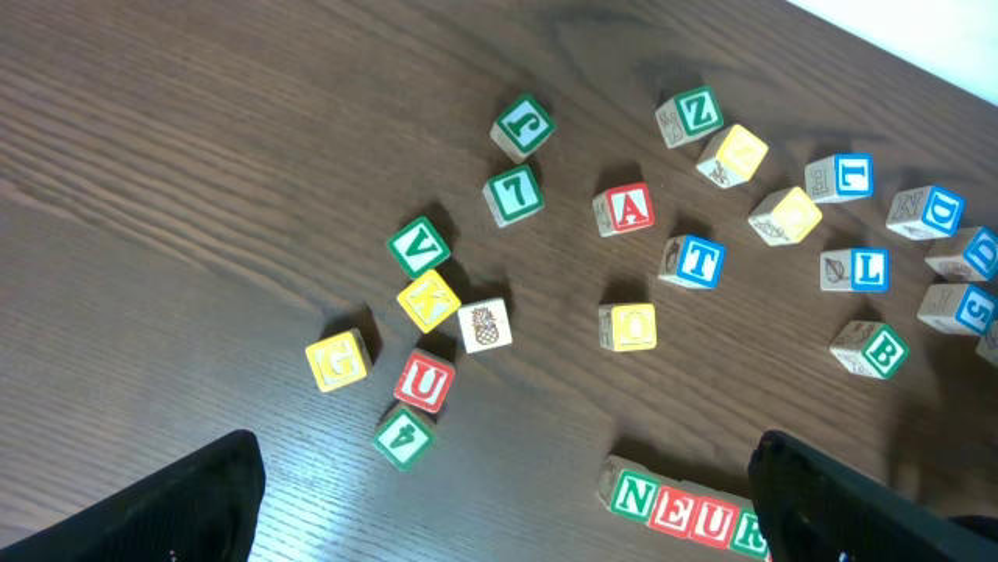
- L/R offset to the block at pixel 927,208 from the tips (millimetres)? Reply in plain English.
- The left/right displacement of the block at pixel 927,208 relative to the tool tip is 311 mm to the right.
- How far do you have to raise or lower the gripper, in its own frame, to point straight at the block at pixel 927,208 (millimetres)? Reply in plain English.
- In the gripper frame, the vertical correction needed to align with the block at pixel 927,208 is 41 mm down.
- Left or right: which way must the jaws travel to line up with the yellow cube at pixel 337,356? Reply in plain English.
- Relative to my fingers, the yellow cube at pixel 337,356 is on my left.
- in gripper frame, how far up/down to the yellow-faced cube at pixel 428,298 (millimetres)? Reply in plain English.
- The gripper's vertical error to the yellow-faced cube at pixel 428,298, expressed in its own frame, is 78 mm down.
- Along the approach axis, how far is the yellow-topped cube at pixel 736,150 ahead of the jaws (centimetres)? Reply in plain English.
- Counting only the direction the gripper points, the yellow-topped cube at pixel 736,150 is ahead of the jaw tips by 28.4 cm.
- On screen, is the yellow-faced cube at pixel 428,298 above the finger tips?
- Yes.
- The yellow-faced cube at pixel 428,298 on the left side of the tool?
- yes
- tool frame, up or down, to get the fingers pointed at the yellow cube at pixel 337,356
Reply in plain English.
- In the tool frame, the vertical direction toward the yellow cube at pixel 337,356 is down.
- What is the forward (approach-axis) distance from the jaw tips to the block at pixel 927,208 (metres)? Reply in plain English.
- Moving straight along its axis, the tool tip reaches the level of the block at pixel 927,208 after 0.284 m.
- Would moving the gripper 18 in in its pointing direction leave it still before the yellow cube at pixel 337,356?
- no
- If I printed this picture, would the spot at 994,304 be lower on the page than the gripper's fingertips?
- No.
